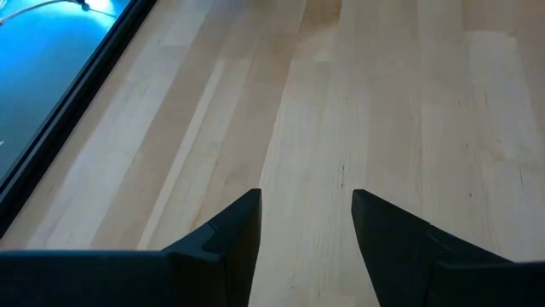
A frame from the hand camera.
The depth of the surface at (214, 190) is 26 cm.
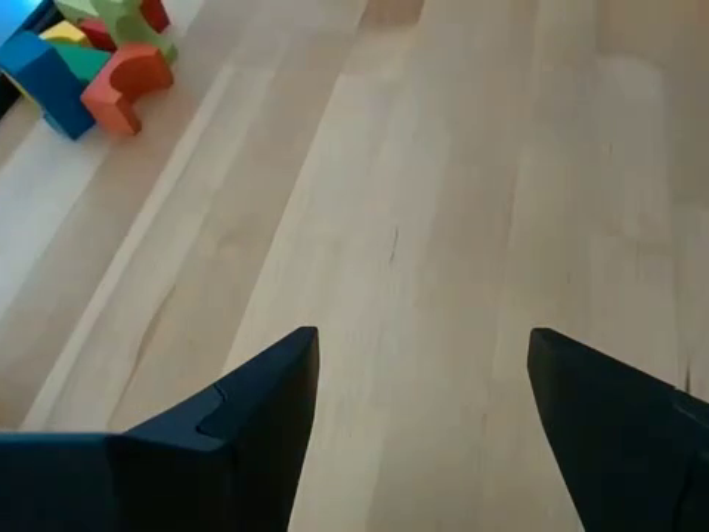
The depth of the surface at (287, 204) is 31 cm.
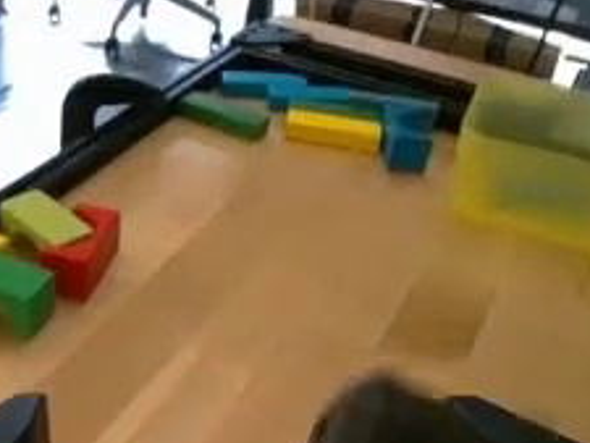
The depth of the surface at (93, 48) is 308 cm.
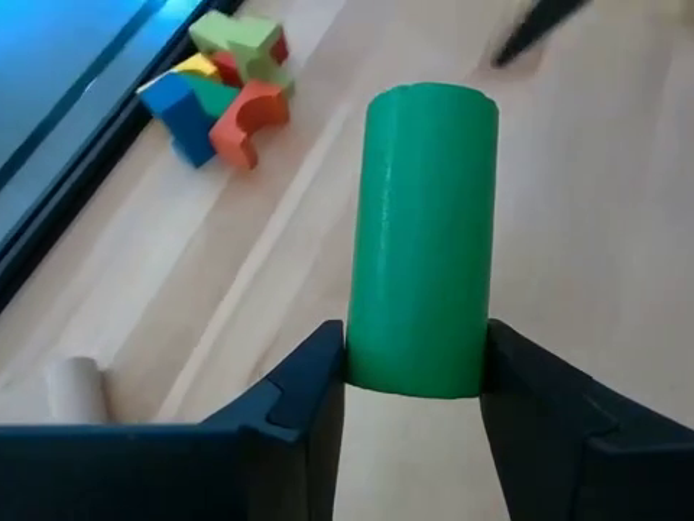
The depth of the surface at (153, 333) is 31 cm.
